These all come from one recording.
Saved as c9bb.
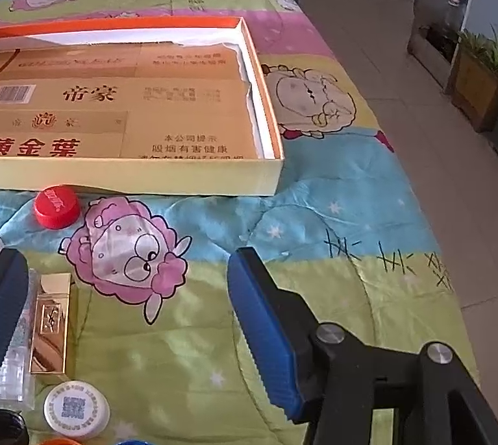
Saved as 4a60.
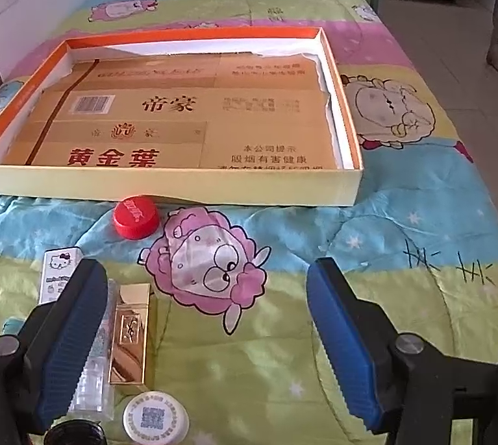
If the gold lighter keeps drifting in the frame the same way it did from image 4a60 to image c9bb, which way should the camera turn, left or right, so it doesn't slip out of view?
Left.
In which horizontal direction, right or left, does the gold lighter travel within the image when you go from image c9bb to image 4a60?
Right.
